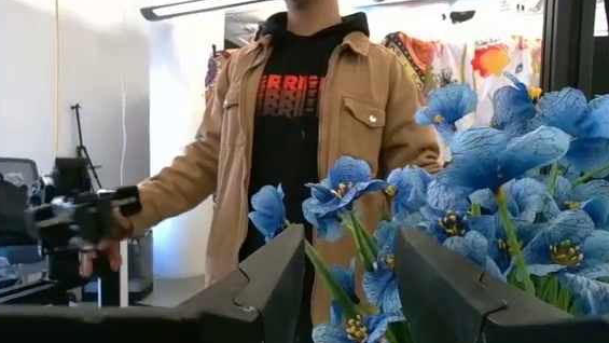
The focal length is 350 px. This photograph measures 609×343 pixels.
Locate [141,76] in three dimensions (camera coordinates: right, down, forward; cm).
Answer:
(-165.5, -97.1, 362.5)

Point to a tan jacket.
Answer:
(347, 140)

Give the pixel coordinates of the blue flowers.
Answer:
(511, 195)

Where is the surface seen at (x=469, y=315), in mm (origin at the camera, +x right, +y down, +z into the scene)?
(29, 25, 60)

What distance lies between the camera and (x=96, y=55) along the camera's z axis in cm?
328.3

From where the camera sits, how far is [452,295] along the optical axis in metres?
0.065

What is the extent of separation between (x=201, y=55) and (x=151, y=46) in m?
0.469

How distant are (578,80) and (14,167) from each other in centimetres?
355.1

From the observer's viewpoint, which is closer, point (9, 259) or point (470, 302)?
point (470, 302)

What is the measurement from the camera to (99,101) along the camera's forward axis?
11.019 feet

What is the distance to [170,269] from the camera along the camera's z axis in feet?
11.469

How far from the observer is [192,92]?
343.3 centimetres

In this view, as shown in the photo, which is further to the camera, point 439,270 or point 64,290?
point 64,290

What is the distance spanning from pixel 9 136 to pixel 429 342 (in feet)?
12.042

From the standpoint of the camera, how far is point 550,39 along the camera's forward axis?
0.232 metres

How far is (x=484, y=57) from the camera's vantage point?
171.3 centimetres

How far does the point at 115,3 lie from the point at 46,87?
3.353ft

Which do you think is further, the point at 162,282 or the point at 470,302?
the point at 162,282

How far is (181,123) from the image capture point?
3.442m
